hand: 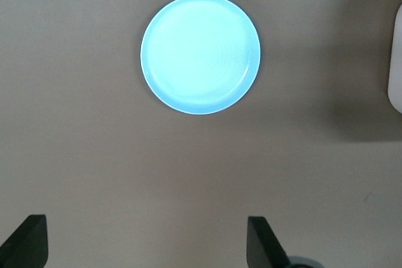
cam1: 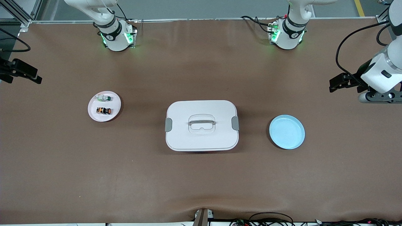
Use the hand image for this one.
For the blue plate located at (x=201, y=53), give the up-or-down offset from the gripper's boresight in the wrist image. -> Just 113 millimeters up.
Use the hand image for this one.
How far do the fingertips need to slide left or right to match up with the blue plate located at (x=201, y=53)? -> Looks like 61 millimeters to the right.
